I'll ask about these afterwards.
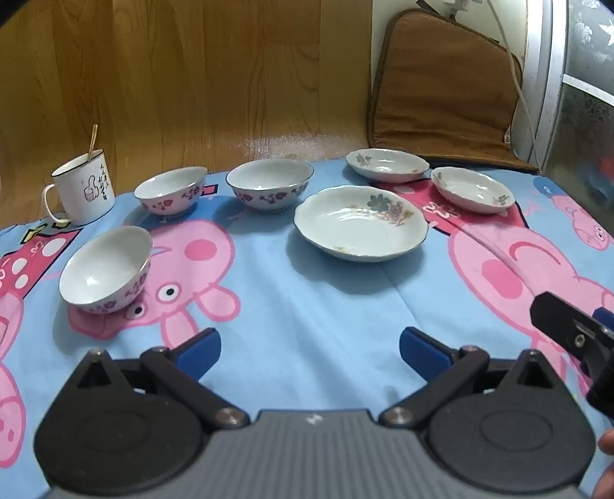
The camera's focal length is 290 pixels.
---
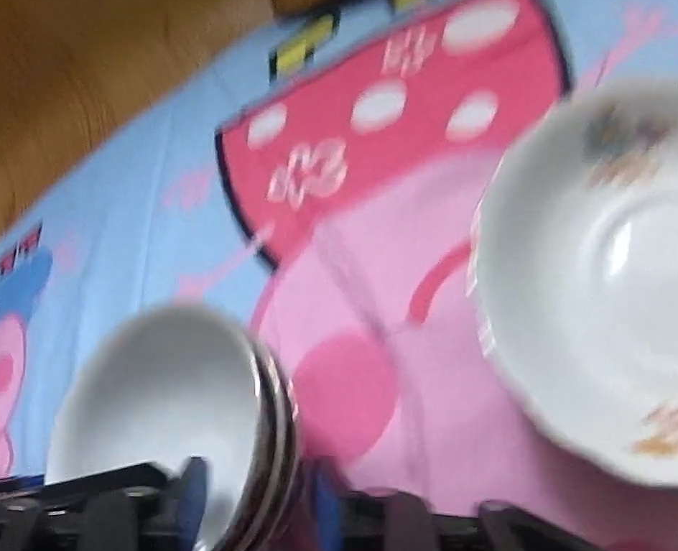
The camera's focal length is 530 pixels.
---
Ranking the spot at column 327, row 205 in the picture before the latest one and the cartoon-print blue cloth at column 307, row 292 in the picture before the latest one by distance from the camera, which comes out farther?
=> The spot at column 327, row 205 in the picture before the latest one
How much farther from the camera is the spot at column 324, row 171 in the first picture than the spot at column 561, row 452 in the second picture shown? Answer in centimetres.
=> 25.0 centimetres
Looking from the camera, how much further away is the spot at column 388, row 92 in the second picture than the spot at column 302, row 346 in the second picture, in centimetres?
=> 5.1 centimetres
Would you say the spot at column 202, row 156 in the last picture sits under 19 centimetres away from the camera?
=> No
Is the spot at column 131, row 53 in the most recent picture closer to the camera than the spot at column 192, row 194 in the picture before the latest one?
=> No
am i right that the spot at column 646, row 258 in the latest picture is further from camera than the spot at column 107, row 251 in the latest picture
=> No
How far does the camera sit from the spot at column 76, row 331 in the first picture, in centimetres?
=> 16.9 centimetres
